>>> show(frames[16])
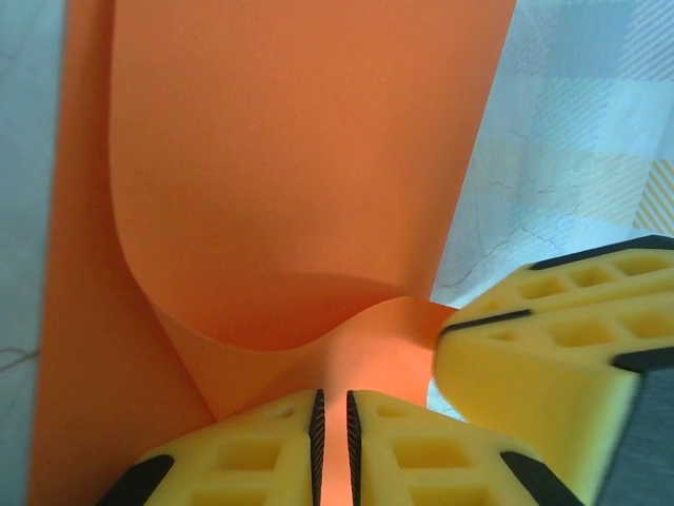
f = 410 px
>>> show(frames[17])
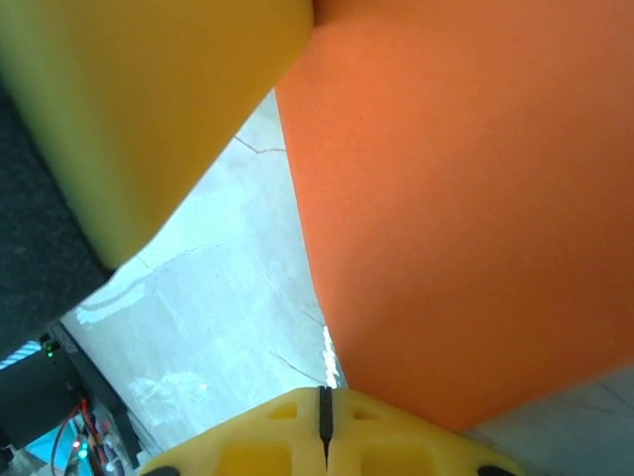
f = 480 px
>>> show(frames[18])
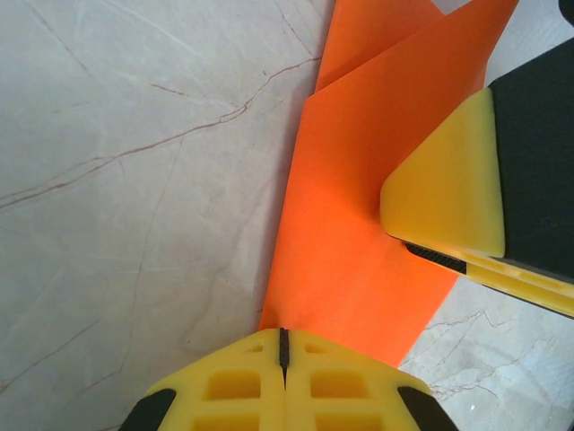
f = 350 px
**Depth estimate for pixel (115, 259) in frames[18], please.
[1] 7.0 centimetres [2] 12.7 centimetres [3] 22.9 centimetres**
1

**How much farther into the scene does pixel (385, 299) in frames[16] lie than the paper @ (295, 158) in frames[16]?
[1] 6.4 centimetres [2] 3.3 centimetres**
2

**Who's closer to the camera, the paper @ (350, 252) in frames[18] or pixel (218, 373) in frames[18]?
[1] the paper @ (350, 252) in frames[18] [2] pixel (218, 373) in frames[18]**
2

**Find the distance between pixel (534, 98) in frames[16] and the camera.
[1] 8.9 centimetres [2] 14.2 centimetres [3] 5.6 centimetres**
2

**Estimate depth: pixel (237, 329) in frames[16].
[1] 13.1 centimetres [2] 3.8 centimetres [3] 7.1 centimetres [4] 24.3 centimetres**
3

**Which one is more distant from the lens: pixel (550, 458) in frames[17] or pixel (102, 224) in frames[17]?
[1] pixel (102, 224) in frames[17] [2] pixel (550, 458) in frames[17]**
2

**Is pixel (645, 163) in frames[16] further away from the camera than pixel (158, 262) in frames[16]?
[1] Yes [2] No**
1

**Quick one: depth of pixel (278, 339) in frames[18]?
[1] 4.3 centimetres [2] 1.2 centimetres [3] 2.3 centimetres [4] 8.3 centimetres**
4

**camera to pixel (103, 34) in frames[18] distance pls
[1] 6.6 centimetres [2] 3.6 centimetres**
1

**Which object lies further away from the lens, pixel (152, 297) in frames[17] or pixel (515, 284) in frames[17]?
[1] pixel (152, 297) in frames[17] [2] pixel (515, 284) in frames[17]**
1

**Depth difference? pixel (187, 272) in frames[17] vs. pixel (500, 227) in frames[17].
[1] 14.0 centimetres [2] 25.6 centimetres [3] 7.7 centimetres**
3

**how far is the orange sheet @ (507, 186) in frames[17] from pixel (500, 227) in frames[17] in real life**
0.5 centimetres.

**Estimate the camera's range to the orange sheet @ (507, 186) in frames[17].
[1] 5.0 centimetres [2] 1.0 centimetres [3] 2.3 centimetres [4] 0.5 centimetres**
1

